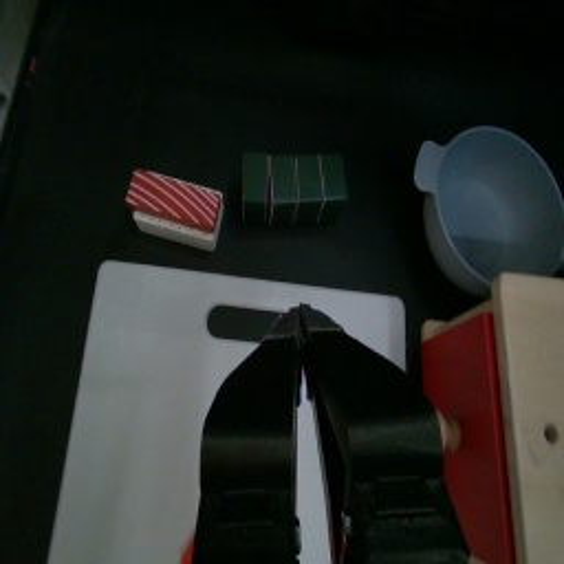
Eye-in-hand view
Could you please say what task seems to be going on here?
Handling toy food with a gripper

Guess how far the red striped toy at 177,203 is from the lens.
around 30.3 cm

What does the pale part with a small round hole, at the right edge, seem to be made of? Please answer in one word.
Wood

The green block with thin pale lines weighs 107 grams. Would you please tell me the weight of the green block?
The green block weighs 107 grams.

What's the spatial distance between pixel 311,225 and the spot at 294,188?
around 4.1 cm

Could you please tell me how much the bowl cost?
I can't tell from the photo how much the bowl cost.

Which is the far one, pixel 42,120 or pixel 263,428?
pixel 42,120

